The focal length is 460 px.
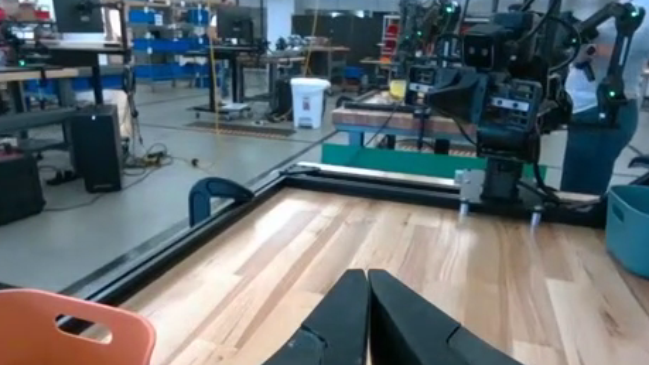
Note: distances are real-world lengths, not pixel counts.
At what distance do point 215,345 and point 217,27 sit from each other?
5454 millimetres

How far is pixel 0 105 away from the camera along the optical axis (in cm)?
376.3

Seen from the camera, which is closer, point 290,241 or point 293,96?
point 290,241

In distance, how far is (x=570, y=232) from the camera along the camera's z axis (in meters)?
0.66

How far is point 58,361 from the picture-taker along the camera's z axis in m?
0.30

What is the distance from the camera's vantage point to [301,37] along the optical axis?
217.27 inches

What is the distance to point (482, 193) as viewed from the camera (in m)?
0.74

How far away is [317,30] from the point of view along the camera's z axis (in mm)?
5450

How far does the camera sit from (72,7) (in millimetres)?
3840

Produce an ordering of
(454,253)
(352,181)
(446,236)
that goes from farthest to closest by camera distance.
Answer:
(352,181) → (446,236) → (454,253)

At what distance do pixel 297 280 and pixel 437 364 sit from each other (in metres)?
0.45

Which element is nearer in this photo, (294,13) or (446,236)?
(446,236)

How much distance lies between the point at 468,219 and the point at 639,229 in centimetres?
23.1

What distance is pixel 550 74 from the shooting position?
0.64 m

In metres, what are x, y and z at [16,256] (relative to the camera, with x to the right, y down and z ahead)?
(-1.624, 0.392, 2.383)

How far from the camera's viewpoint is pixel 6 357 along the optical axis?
0.991 ft

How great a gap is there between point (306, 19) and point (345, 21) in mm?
472

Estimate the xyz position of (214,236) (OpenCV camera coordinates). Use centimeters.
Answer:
(-14.4, 7.2, 60.0)

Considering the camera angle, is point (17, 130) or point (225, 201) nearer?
point (225, 201)

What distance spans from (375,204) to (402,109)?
4.017ft

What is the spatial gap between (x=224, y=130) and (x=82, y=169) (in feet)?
7.15

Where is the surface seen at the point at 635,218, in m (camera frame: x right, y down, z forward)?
(0.360, 0.042, 0.521)

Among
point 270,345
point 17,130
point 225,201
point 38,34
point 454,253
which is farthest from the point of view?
point 38,34
